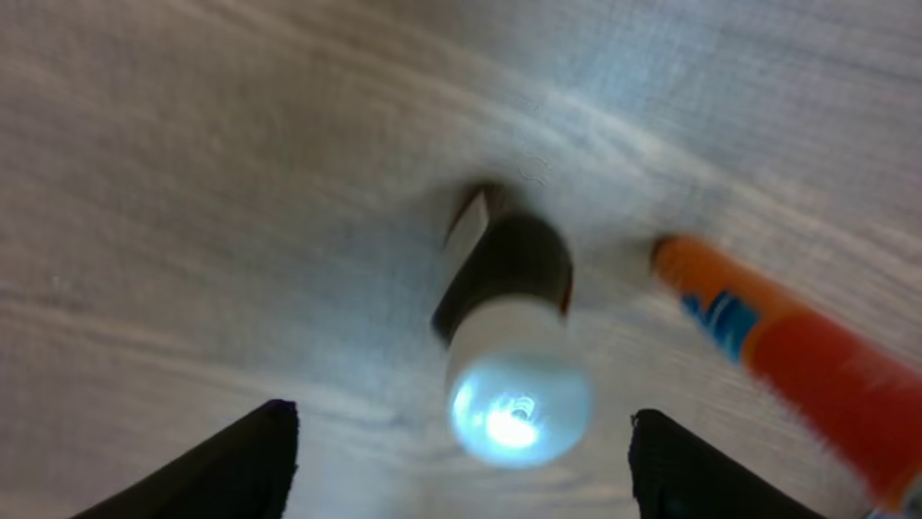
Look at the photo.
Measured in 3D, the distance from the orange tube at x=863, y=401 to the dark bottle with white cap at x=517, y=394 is 7.4 cm.
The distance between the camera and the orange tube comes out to 9.7 cm.
